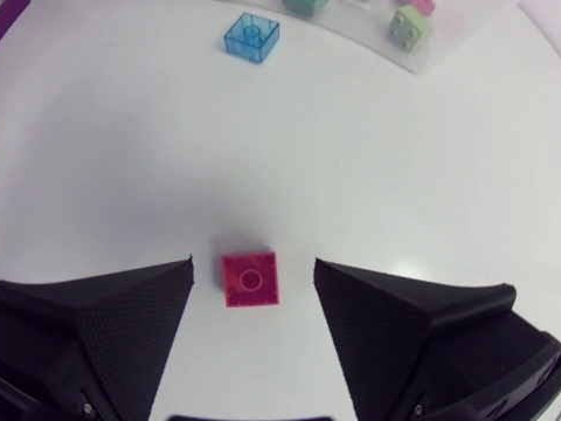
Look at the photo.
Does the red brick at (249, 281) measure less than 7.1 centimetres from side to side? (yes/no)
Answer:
Yes.
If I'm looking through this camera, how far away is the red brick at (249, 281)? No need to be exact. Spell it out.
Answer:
Fifteen centimetres.
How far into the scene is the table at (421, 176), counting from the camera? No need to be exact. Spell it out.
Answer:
Seventeen centimetres.
